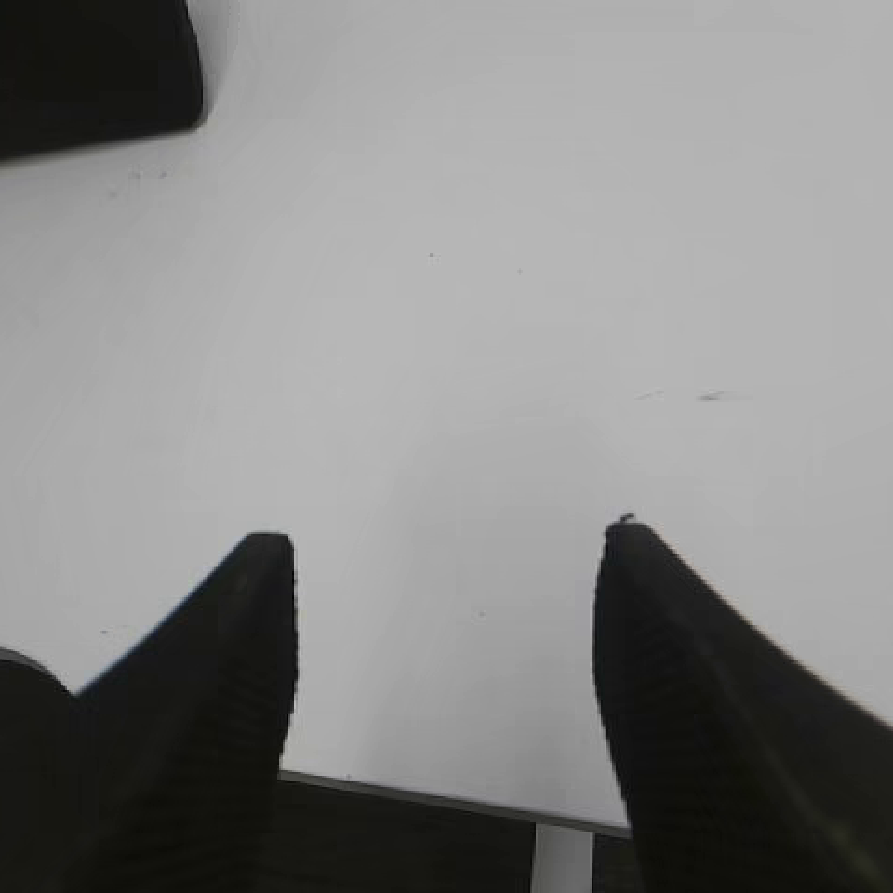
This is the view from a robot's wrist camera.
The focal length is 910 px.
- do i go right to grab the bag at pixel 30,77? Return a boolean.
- false
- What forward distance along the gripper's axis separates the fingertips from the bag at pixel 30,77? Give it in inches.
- About 13.4 inches along the axis.
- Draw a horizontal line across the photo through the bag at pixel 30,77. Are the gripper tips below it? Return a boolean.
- True.
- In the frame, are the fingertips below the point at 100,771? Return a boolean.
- False.
